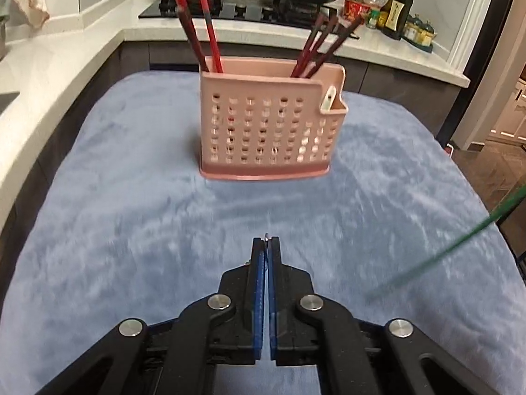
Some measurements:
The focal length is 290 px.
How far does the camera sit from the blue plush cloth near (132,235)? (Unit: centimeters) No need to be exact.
29

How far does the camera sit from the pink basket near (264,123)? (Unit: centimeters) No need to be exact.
34

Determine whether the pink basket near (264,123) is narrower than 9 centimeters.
Nope.

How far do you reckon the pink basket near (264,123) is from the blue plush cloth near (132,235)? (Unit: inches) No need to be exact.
8

